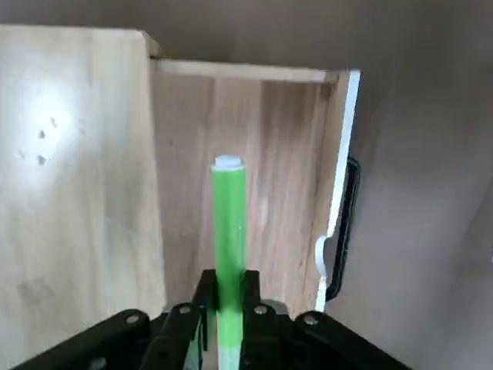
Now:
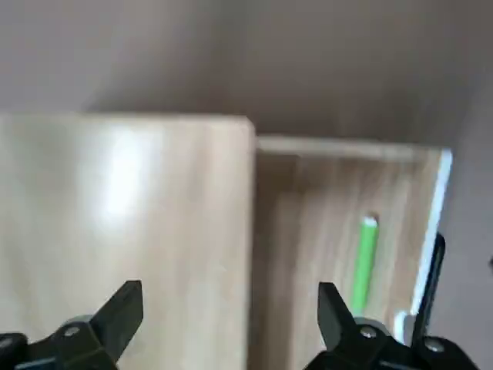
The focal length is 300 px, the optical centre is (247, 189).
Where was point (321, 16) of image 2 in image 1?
out of view
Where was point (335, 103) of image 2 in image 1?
[253, 14]
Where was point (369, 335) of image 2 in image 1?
on the gripper
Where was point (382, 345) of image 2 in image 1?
on the gripper
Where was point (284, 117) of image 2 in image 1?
[197, 32]
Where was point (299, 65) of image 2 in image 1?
out of view
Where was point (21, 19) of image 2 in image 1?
out of view
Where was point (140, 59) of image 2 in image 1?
out of view
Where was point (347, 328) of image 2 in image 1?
on the gripper
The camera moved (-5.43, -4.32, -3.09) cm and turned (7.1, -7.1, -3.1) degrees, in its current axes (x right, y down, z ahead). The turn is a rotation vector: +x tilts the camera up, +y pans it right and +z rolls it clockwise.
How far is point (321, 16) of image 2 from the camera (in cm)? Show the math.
Match in image 1: out of view, so can't triangulate
Depth ~ 37.0 cm
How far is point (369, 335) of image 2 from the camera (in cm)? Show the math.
Match in image 1: it moves with the camera, so can't triangulate
Depth ~ 9.3 cm
